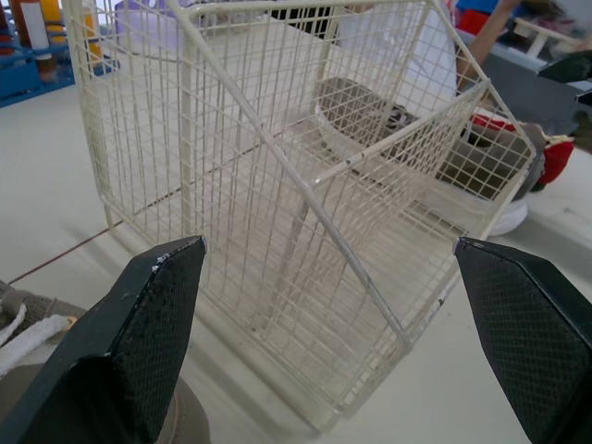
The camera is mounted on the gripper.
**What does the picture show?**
A cream-coloured wire rack stands on a pale surface between two dark gripper fingers, with shoes and other items around it.

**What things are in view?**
A wire rack, shoes, dark gripper fingers, a blue holder with bottles and a pale surface.

**Say how far the spot at pixel (x=99, y=315) is from the basket at pixel (x=305, y=185). Tell me briefly.**
8.1 centimetres

**Okay, the spot at pixel (x=517, y=178) versus the basket at pixel (x=305, y=185): which one's closer to the camera? Tell me briefly.**
The basket at pixel (x=305, y=185) is in front.

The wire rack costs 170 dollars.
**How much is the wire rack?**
The wire rack costs 170 dollars.

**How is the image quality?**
Slightly soft, with a blurry background.

**How far off is the spot at pixel (x=197, y=355) from whoever took this picture? Tell me briefly.**
22.3 centimetres.

